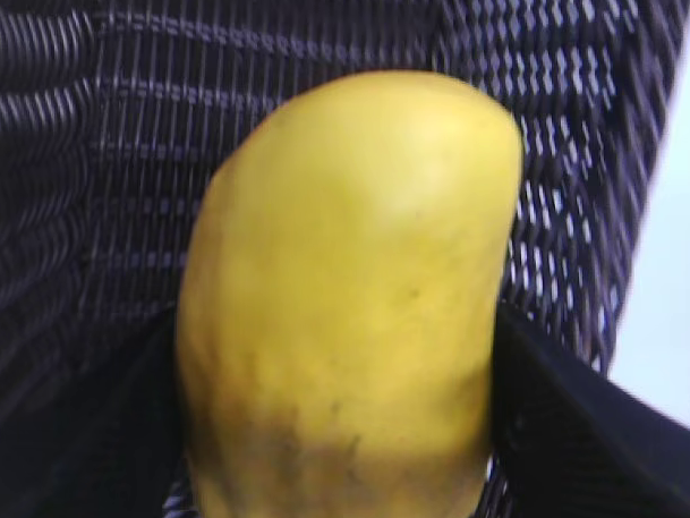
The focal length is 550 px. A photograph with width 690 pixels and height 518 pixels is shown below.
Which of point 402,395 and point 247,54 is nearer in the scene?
point 402,395

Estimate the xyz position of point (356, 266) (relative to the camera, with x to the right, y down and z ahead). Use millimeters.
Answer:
(2, 1, 80)

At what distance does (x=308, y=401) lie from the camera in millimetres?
86

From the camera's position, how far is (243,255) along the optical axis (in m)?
0.084

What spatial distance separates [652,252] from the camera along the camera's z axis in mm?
263

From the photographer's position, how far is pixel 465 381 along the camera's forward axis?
0.094 metres

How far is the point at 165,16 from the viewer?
0.182 meters

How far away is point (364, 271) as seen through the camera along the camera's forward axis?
8.0cm

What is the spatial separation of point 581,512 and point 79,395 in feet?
0.245

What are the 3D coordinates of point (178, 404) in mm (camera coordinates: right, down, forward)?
(-32, 28, 107)

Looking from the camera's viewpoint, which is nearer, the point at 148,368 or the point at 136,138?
the point at 148,368

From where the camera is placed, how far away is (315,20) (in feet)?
0.629

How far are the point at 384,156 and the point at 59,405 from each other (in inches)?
2.35

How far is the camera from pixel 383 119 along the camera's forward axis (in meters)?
0.077

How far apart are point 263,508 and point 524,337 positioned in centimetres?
5.4

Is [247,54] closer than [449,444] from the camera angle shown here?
No

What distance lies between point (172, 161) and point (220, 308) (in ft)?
0.404
